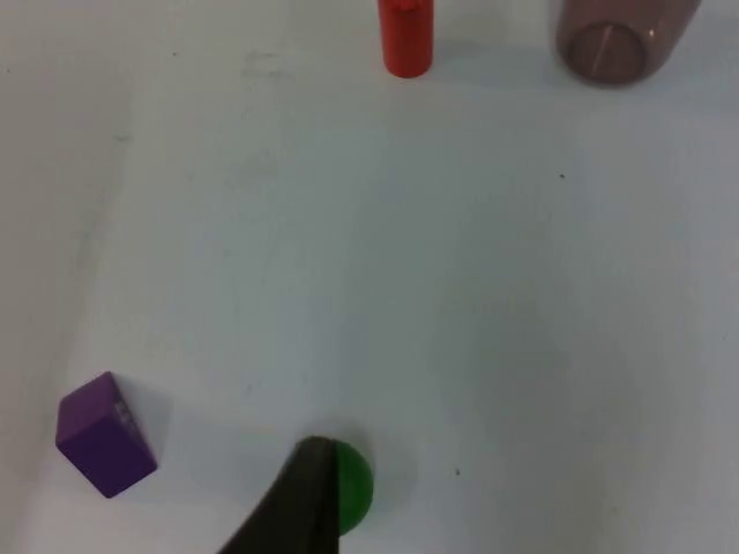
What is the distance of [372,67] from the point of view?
416 mm

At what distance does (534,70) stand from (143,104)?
0.751ft

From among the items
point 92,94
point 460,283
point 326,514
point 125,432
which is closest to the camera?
point 326,514

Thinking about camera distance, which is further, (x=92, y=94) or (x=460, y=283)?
(x=92, y=94)

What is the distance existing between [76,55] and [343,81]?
16.6cm

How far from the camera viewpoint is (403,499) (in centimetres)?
33.9

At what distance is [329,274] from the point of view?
1.240 ft

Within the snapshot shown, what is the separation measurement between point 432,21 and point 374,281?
142 mm

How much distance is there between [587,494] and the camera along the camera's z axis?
1.095 feet

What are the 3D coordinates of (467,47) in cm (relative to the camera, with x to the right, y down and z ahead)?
(5.8, -14.6, 41.5)

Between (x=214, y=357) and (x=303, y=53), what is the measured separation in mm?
190

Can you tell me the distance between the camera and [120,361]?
1.221 feet

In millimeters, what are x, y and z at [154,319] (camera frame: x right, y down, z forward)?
(-115, 12, 378)

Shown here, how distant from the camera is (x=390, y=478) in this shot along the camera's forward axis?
34.3cm

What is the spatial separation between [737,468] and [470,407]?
12.5cm

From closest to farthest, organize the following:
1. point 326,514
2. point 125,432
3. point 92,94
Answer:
1. point 326,514
2. point 125,432
3. point 92,94

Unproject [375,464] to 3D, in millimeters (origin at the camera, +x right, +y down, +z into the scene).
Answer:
(4, 82, 345)

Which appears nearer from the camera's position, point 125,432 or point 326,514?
point 326,514

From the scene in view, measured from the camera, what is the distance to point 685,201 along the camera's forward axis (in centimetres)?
37.5

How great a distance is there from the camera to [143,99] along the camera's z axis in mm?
421

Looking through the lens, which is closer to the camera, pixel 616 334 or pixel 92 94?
pixel 616 334

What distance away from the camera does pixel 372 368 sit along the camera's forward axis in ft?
1.18

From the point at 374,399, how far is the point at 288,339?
5.6cm
